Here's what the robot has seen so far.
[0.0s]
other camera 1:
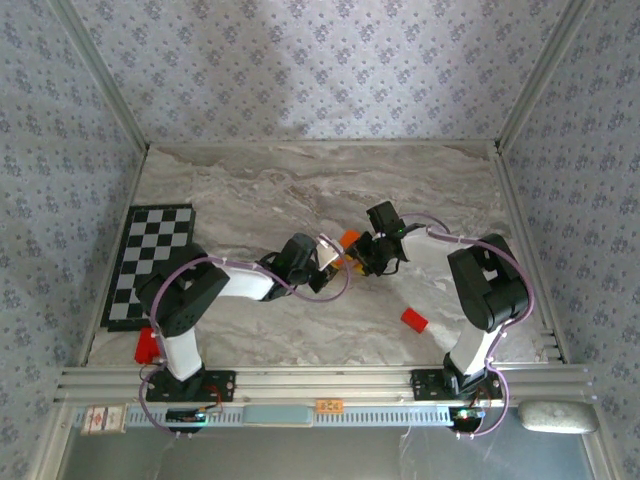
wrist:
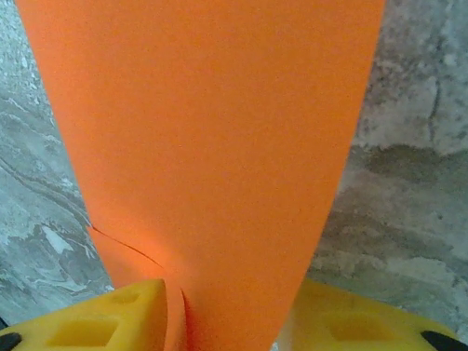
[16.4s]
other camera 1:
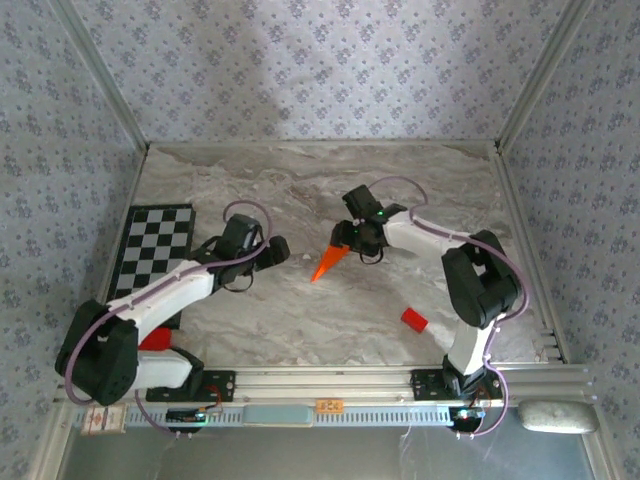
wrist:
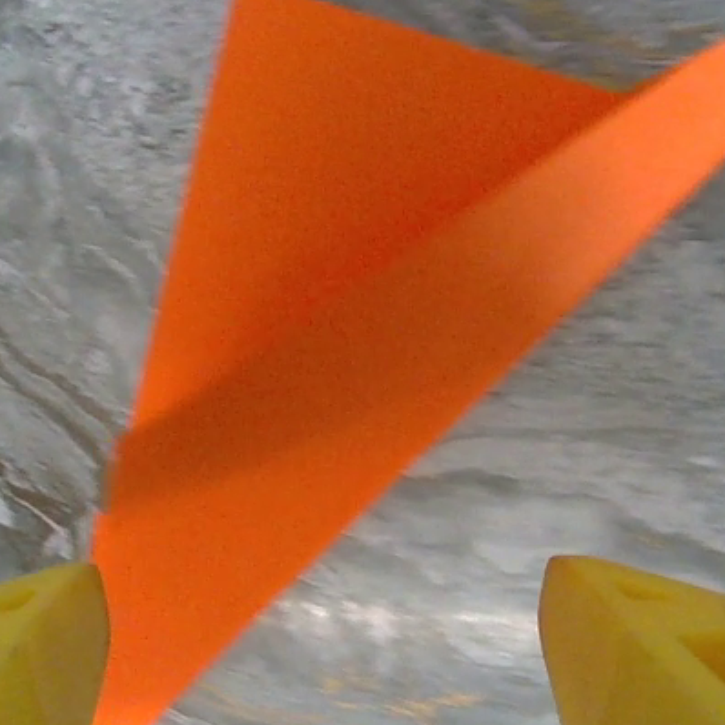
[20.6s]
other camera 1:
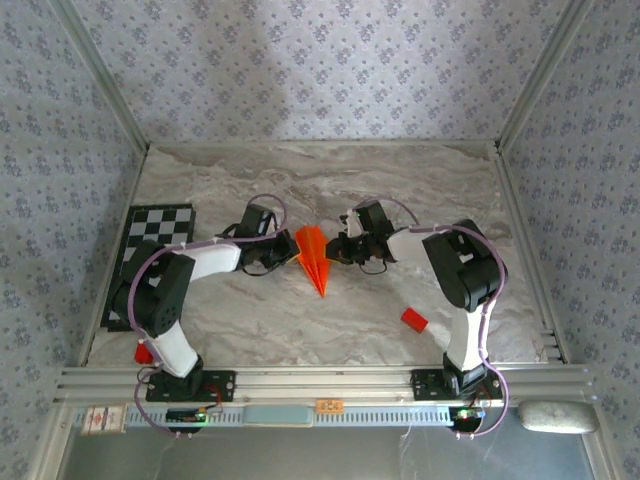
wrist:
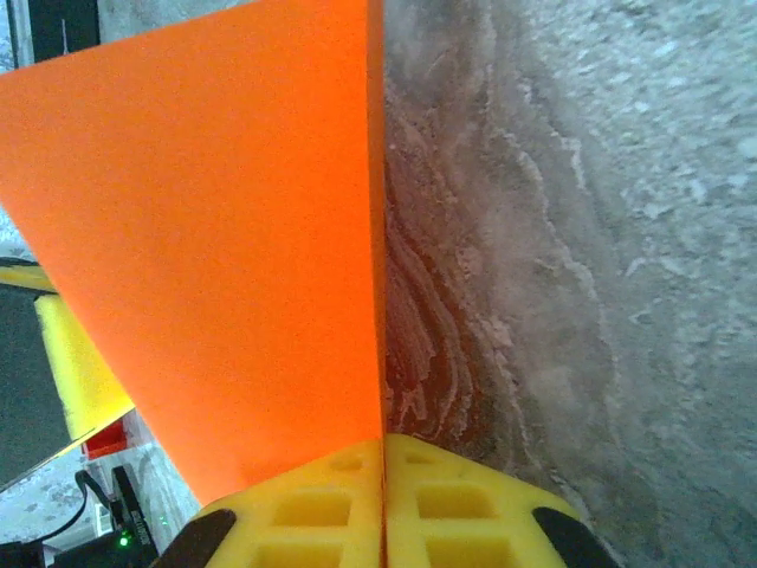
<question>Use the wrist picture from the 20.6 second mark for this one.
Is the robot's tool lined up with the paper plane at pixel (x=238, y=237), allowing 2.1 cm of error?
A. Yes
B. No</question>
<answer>B</answer>
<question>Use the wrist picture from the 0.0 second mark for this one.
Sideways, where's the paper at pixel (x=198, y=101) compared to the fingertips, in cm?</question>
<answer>left 0.5 cm</answer>
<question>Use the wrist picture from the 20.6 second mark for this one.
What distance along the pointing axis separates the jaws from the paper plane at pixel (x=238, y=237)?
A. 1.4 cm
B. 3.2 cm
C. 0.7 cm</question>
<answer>B</answer>
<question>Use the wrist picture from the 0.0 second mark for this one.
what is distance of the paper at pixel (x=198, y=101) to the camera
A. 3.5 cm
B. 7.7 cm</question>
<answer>B</answer>
